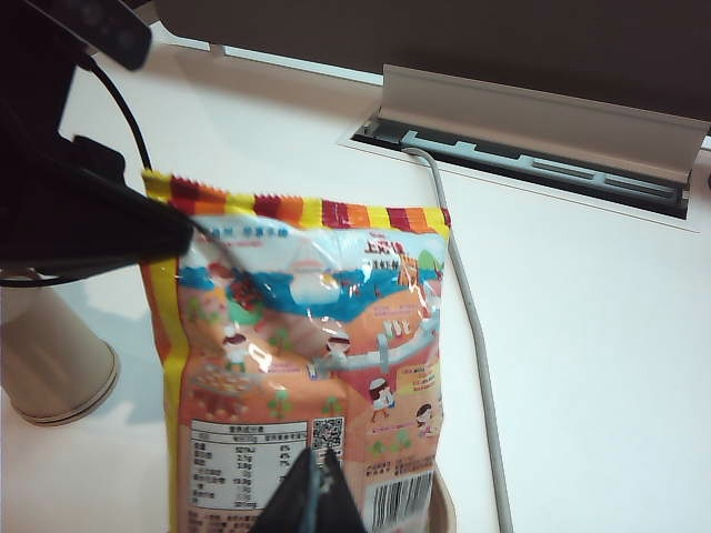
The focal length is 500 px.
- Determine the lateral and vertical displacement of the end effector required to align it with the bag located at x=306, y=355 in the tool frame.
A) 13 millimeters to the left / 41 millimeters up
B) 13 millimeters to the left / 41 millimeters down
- B)
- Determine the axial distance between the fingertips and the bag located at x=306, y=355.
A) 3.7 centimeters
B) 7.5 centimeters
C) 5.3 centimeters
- B)
